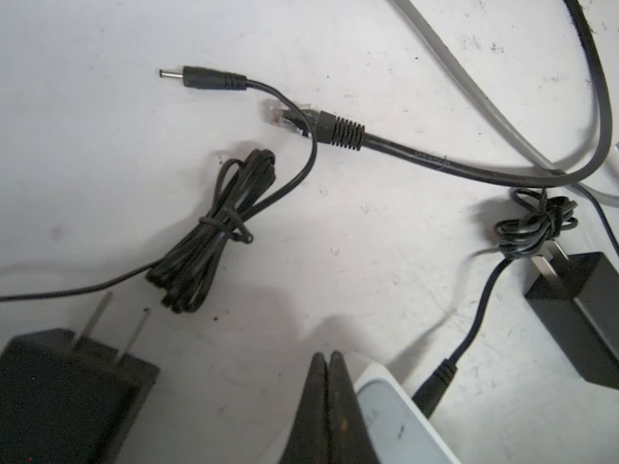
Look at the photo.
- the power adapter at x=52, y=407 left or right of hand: left
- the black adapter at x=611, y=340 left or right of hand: right
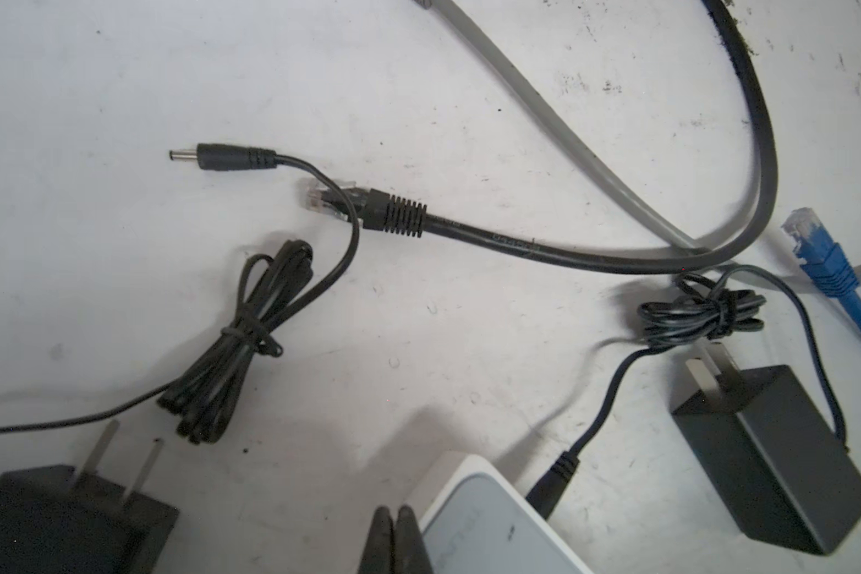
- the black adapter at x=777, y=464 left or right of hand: right
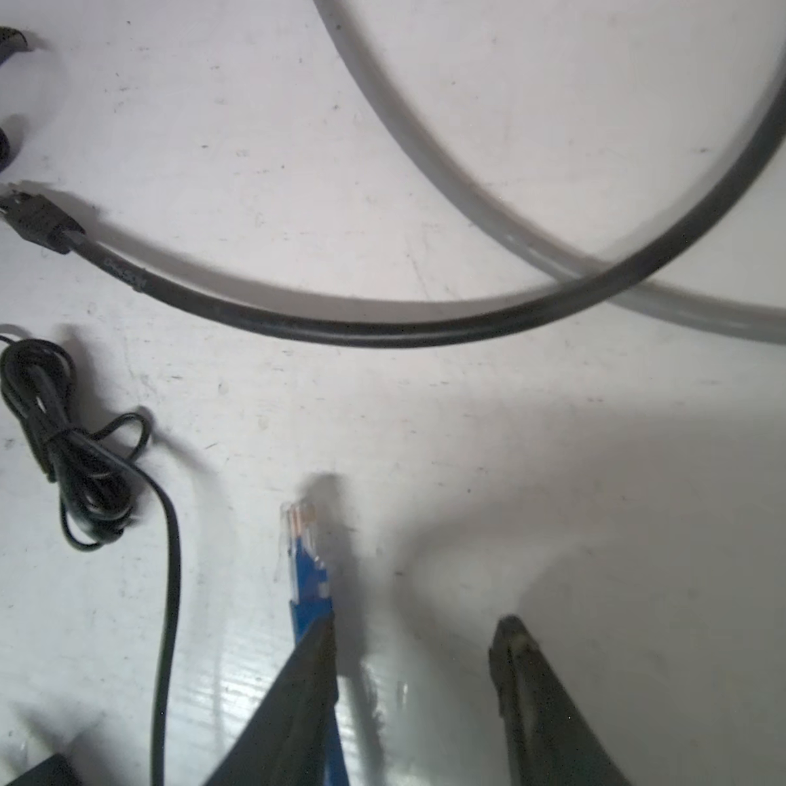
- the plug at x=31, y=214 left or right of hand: left
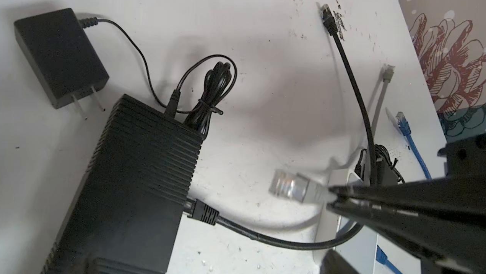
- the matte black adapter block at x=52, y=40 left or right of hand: left
